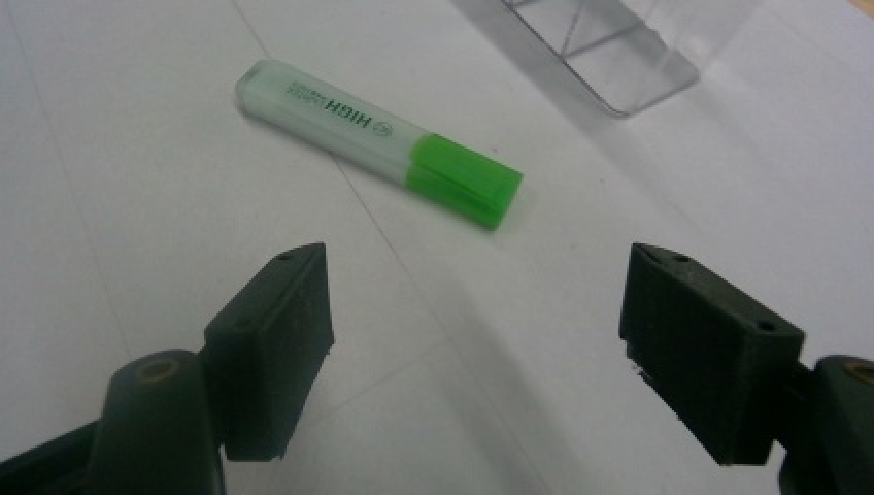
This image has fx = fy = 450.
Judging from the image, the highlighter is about 12 cm long.
